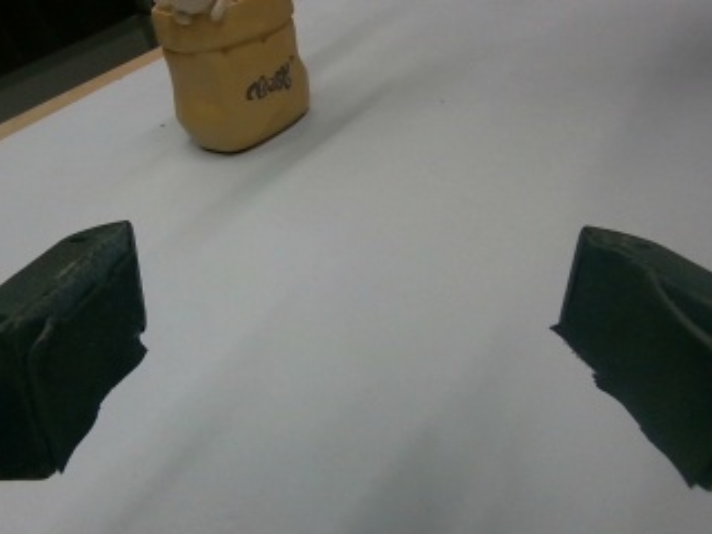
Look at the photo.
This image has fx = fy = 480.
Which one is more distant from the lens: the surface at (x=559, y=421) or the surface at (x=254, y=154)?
surface at (x=254, y=154)
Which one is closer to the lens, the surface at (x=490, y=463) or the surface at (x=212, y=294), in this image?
surface at (x=490, y=463)
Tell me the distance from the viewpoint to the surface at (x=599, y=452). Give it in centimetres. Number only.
13.8
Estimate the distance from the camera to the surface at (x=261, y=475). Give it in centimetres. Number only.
14.2
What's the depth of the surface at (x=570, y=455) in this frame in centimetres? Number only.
13.8
